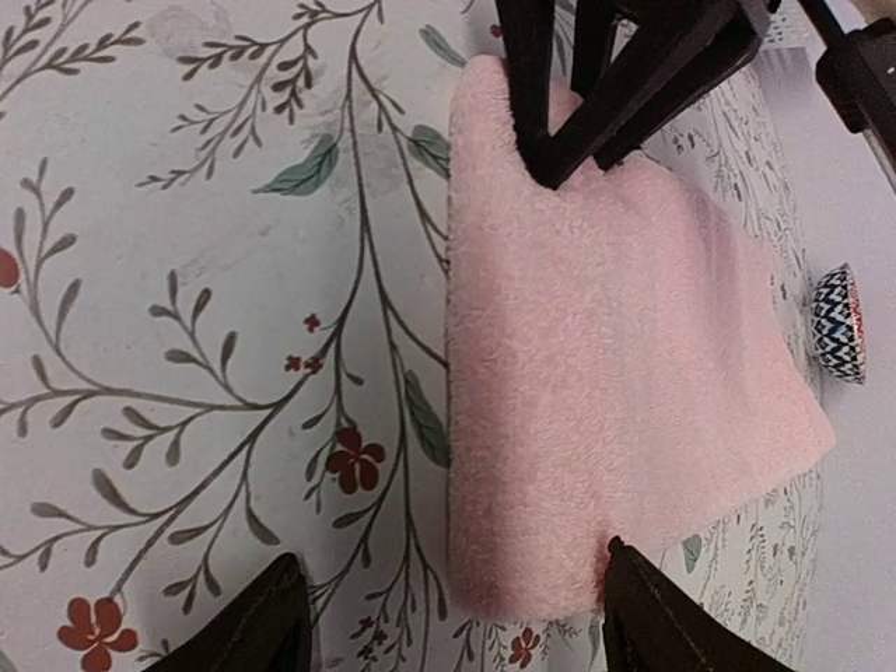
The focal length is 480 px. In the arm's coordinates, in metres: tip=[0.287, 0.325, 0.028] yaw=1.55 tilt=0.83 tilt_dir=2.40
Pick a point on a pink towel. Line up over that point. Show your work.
Pink towel: pixel (630, 395)
Where the gripper would land: (403, 551)
Offset right in the image ≈ 0.075 m
Offset up in the image ≈ 0.038 m
Image right, in the arm's axes = (cos(yaw), sin(yaw)) = (cos(1.55), sin(1.55)) = (0.021, 1.000)
Image up, in the arm's axes = (-sin(yaw), cos(yaw)) = (-1.000, 0.021)
Move = offset right · image right + offset up · image up = 0.075 · (0.021, 1.000) + 0.038 · (-1.000, 0.021) = (-0.036, 0.076) m
New position = tip + move = (0.287, 0.325) + (-0.036, 0.076) = (0.251, 0.401) m
Length of the move = √((-0.036)² + 0.076²) = 0.084 m
Lined up to begin with (within 0.02 m)? 0.084 ≥ 0.02, so no
